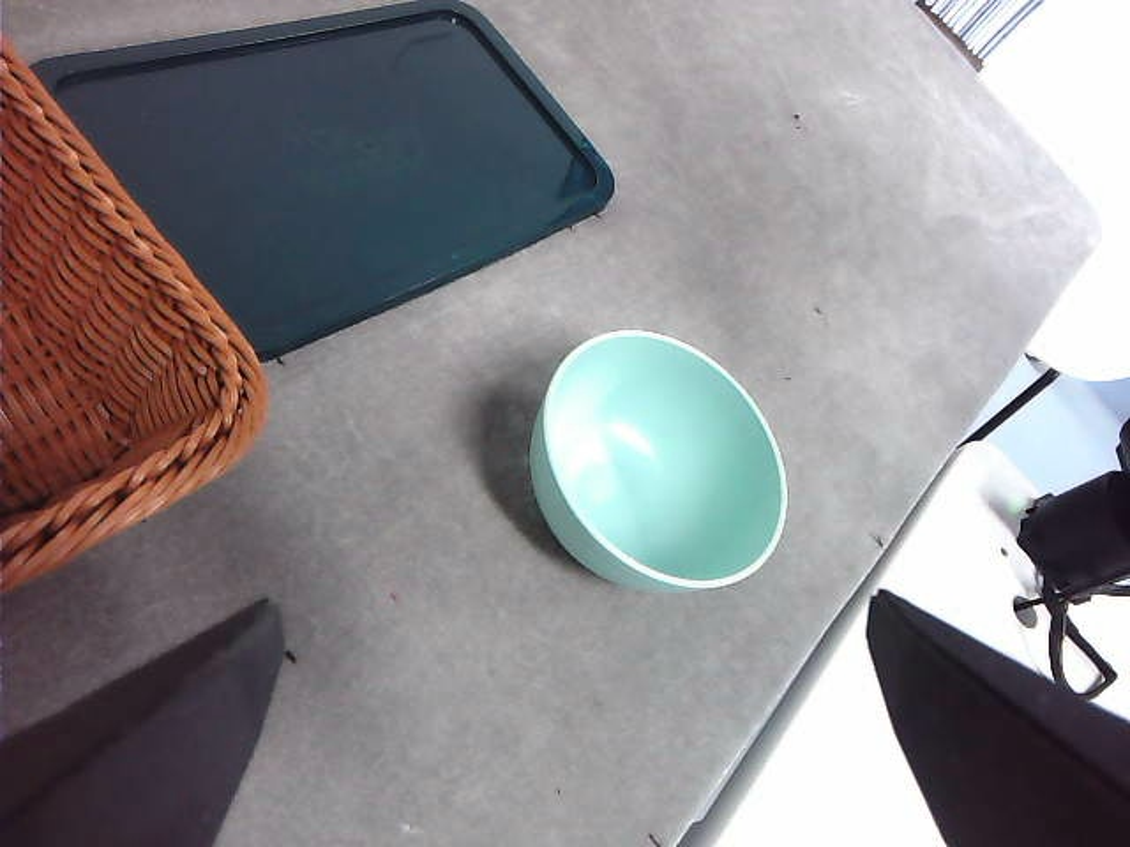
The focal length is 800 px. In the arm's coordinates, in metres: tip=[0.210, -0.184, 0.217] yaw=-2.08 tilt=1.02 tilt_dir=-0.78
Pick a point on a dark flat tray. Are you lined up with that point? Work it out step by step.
Dark flat tray: at (318, 166)
Spot straight below the gripper: (350, 816)
Offset right in the picture ≈ -0.062 m
Offset up in the picture ≈ 0.280 m
Picture right, in the arm's axes = (cos(yaw), sin(yaw)) = (cos(-2.08), sin(-2.08)) = (-0.487, -0.873)
Picture up, in the arm's axes = (-sin(yaw), cos(yaw)) = (0.873, -0.487)
Move = offset right × picture right + offset up × picture up = -0.062 × (-0.487, -0.873) + 0.280 × (0.873, -0.487) = (0.275, -0.082) m
Target = tip + move = (0.210, -0.184) + (0.275, -0.082) = (0.485, -0.266) m
Length of the move = √(0.275² + (-0.082)²) = 0.287 m
Lined up (within 0.02 m)? 0.287 ≥ 0.02, so no
